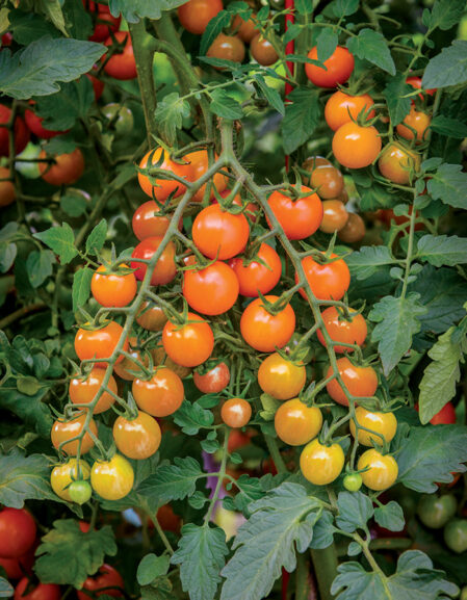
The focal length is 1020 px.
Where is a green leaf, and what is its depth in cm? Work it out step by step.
Location: (73, 553)
Edges: (34, 569), (113, 536)
Apparent size = √((113 - 34)² + (569 - 536)²) = 86 px
Actual size ≈ 5.1 cm
Distance from the camera = focal length · actual size / apparent size = 1020 · 5.1 / 86 = 60.5 cm
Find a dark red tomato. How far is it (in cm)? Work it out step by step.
Location: (121, 58)
Edges: (120, 31), (122, 80)
Apparent size = √((122 - 120)² + (80 - 31)²) = 49 px
Actual size ≈ 3.2 cm
Distance from the camera = focal length · actual size / apparent size = 1020 · 3.2 / 49 = 66.6 cm
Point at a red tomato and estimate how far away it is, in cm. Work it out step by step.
Location: (332, 68)
Edges: (307, 75), (354, 60)
Apparent size = √((354 - 307)² + (75 - 60)²) = 49 px
Actual size ≈ 2.7 cm
Distance from the camera = focal length · actual size / apparent size = 1020 · 2.7 / 49 = 56.2 cm
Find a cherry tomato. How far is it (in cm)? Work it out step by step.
Location: (210, 288)
Edges: (183, 283), (237, 292)
Apparent size = √((237 - 183)² + (292 - 283)²) = 55 px
Actual size ≈ 2.5 cm
Distance from the camera = focal length · actual size / apparent size = 1020 · 2.5 / 55 = 46.4 cm
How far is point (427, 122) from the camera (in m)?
0.56
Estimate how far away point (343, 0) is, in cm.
53.4
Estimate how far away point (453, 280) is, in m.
0.55
